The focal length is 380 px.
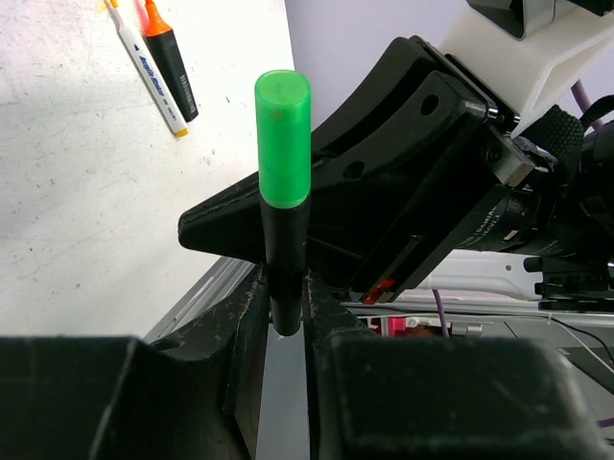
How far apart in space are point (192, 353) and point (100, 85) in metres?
0.254

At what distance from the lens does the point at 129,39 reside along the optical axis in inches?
10.83

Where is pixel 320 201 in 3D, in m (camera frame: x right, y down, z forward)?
(0.008, -0.013, 0.148)

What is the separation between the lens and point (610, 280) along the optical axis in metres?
0.206

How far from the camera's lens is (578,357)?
754 millimetres

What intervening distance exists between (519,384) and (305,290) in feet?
0.279

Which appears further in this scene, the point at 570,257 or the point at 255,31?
the point at 255,31

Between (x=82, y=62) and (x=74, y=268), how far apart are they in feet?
0.438

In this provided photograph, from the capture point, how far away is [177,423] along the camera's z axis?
0.049 m

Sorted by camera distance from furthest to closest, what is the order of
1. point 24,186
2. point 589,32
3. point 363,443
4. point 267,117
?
point 24,186
point 589,32
point 267,117
point 363,443

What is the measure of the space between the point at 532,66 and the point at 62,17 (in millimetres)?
258

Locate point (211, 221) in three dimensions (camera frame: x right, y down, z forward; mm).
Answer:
(-36, -5, 154)

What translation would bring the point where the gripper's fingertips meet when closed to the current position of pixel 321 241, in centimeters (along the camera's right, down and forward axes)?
(1.5, -1.3, 1.3)

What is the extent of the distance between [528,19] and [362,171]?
7.2 cm

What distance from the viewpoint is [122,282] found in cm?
27.3

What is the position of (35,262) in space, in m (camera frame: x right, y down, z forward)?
(-0.149, 0.016, 0.211)

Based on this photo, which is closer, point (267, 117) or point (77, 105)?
point (267, 117)

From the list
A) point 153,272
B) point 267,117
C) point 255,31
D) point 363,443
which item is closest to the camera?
point 363,443

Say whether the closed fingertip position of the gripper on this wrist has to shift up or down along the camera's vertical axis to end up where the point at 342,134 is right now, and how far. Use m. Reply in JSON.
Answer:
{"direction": "up", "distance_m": 0.057}

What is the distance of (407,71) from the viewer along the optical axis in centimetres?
13.8

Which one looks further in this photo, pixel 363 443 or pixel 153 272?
pixel 153 272

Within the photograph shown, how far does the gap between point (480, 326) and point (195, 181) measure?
2.304 ft

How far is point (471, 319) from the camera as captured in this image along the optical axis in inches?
31.45

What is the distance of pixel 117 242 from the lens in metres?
0.269

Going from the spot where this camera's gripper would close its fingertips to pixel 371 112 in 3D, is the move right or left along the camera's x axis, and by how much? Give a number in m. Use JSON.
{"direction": "right", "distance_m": 0.033}

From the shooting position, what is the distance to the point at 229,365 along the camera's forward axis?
67 millimetres

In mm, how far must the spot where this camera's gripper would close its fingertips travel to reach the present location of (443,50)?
112
